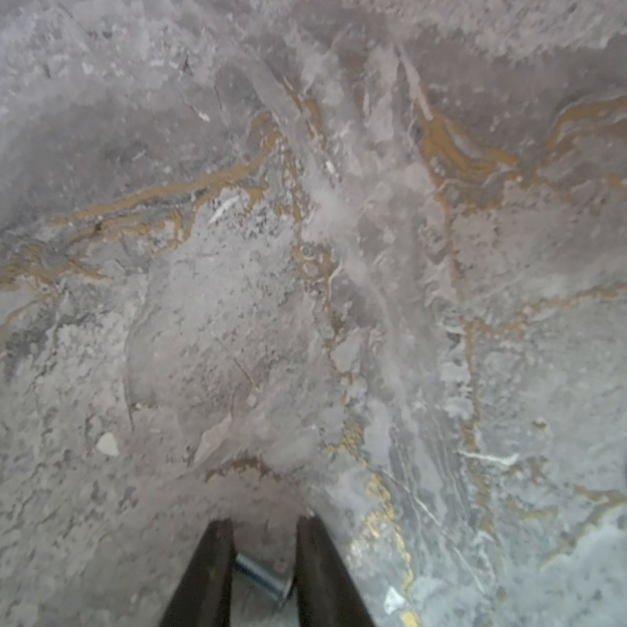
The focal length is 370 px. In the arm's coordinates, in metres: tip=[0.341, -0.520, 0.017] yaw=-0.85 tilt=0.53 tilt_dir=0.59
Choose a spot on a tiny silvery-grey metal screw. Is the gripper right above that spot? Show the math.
Tiny silvery-grey metal screw: at (275, 585)
Going straight down, the gripper lands at: (265, 531)
Error right in the picture ~ 0.003 m
Error up in the picture ~ -0.012 m
Picture right, in the arm's axes = (cos(yaw), sin(yaw)) = (cos(-0.85), sin(-0.85)) = (0.660, -0.751)
Picture up, in the arm's axes = (-sin(yaw), cos(yaw)) = (0.751, 0.660)
Move = error right * picture right + error up * picture up = 0.003 * (0.660, -0.751) + (-0.012) * (0.751, 0.660) = (-0.007, -0.010) m
New position = tip + move = (0.341, -0.520) + (-0.007, -0.010) = (0.334, -0.530) m
Length of the move = sqrt((-0.007)**2 + (-0.010)**2) = 0.012 m
Lined up (within 0.02 m)? 0.012 < 0.02, so yes
